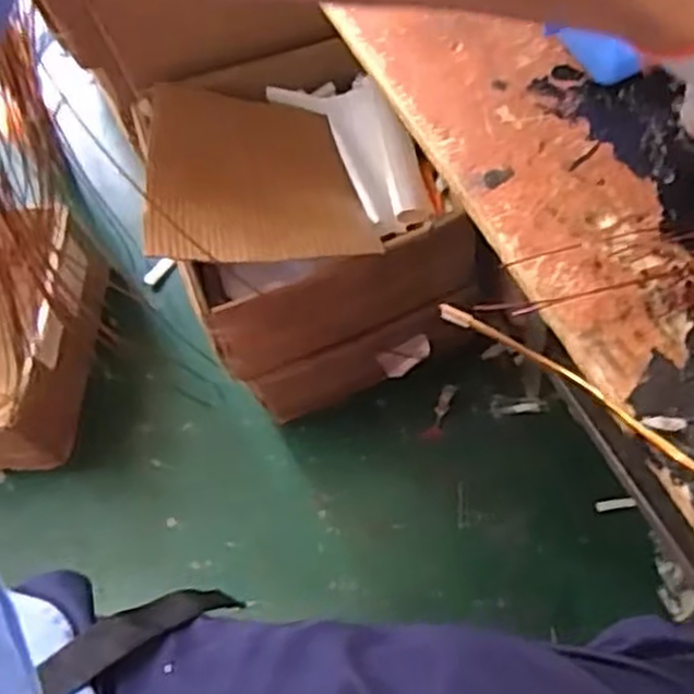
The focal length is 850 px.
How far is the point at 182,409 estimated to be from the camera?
4.031 feet

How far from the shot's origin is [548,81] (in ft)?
1.48

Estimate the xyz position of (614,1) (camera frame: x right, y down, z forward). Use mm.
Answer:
(95, -123, 281)

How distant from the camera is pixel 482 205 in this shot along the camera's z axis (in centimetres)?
43.2

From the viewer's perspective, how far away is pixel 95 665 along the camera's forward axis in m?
0.48

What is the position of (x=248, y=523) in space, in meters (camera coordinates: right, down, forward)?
(-0.118, 0.222, 1.167)

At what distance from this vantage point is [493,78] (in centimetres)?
45.9

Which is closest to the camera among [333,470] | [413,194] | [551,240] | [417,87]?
[551,240]

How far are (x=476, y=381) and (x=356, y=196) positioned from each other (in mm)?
333

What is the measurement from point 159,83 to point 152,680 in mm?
732

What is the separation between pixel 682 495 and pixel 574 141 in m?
0.19

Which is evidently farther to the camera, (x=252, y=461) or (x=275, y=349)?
(x=252, y=461)

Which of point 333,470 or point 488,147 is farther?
point 333,470

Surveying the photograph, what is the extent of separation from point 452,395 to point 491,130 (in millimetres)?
758

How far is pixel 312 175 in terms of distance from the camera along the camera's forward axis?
40.45 inches

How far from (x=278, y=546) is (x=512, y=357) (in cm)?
39.8

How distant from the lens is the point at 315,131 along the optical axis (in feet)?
3.44

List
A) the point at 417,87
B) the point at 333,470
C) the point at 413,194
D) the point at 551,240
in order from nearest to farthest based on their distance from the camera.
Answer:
the point at 551,240
the point at 417,87
the point at 413,194
the point at 333,470

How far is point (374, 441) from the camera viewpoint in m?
1.18

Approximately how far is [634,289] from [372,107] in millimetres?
687

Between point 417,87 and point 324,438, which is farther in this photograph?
point 324,438

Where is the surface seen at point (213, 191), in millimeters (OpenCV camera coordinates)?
(-147, -181, 999)

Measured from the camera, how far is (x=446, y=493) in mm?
1135
